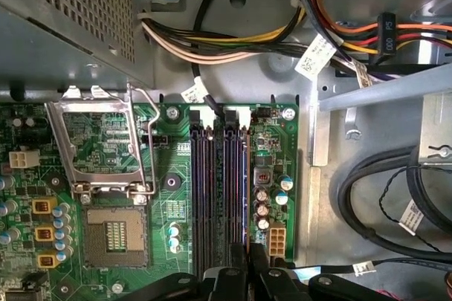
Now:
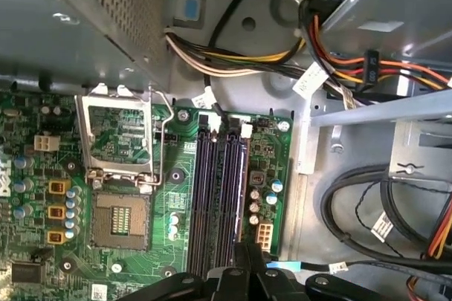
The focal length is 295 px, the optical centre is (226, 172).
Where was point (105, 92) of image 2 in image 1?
[78, 95]
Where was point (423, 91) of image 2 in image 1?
[449, 57]
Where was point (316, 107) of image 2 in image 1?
[324, 88]
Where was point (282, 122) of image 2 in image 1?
[286, 109]
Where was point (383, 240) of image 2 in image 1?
[413, 233]
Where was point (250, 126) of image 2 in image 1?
[249, 118]
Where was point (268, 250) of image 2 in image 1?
[282, 256]
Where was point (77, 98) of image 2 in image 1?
[48, 106]
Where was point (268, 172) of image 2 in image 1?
[274, 168]
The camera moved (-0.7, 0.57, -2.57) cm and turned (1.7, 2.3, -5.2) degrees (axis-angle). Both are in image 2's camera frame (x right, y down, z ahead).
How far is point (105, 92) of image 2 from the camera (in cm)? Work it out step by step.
Match in image 1: (78, 95)
Lens distortion: small
With the camera's turn undone = (78, 95) rotated by (-1.7, -2.3, 5.2) degrees = (72, 89)
Parallax in x = 72 − 105 = -33 px
Pixels from centre = 72 − 226 = -154 px
Depth = (focal length × move right − pixels from centre × move ahead) / parallax = (295 × (-0.7) − (-154) × (-2.57)) / (-33) = (-206.5 − 395.78) / (-33) = -602.28 / (-33) = 18.3 cm
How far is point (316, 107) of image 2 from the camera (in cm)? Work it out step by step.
Match in image 1: (324, 88)
Lens distortion: small
With the camera's turn undone = (324, 88) rotated by (-1.7, -2.3, 5.2) degrees = (317, 107)
Parallax in x = 317 − 316 = 1 px, too small to triangulate
Estimated depth ≈ 21.7 cm
